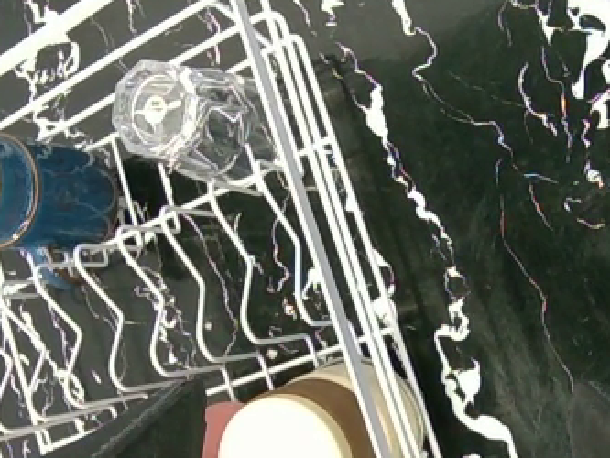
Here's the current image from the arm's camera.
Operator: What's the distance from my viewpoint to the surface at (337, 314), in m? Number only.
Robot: 0.293
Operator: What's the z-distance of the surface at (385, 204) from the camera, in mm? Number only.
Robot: 405
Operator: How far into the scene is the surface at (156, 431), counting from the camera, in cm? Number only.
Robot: 12.2
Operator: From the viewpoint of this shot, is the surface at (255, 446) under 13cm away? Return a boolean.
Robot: False
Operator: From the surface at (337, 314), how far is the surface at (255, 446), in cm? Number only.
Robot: 7.3
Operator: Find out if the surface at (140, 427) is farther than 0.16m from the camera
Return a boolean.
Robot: False
